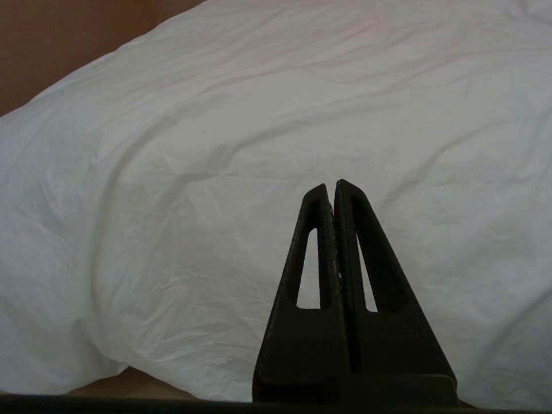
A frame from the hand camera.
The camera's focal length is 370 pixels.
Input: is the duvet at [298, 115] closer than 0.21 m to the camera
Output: no
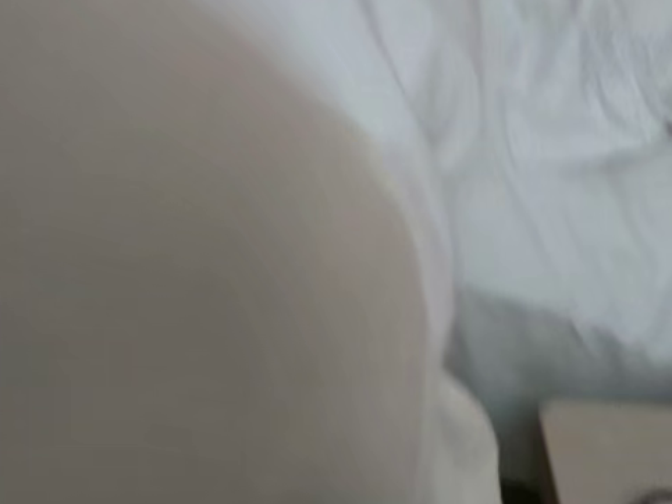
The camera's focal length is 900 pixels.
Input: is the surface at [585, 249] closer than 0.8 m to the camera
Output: yes
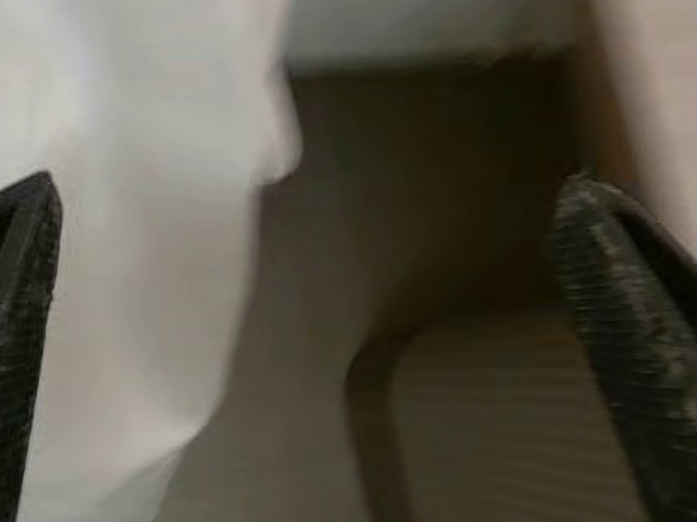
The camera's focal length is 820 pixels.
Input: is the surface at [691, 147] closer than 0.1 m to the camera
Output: no
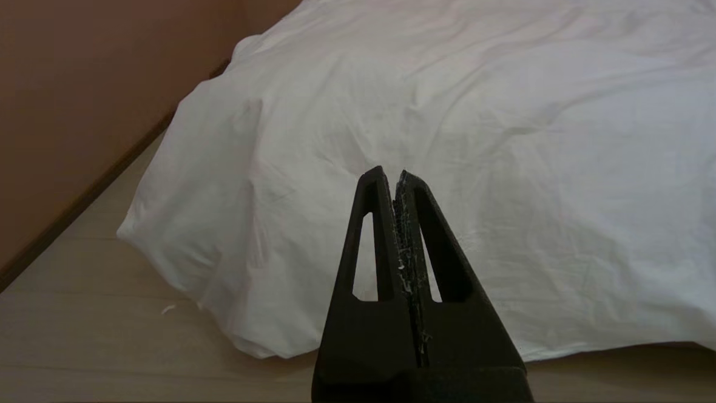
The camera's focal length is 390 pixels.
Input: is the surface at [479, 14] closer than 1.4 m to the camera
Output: yes
